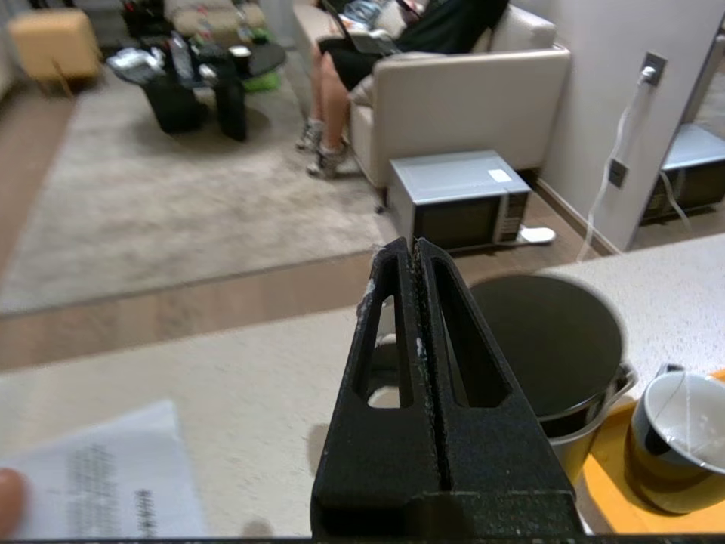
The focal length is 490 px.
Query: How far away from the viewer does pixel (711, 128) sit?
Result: approx. 2.9 m
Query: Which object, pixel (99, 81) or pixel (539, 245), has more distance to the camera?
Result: pixel (99, 81)
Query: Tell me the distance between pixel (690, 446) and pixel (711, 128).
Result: approx. 3.2 m
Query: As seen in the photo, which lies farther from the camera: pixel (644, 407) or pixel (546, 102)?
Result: pixel (546, 102)
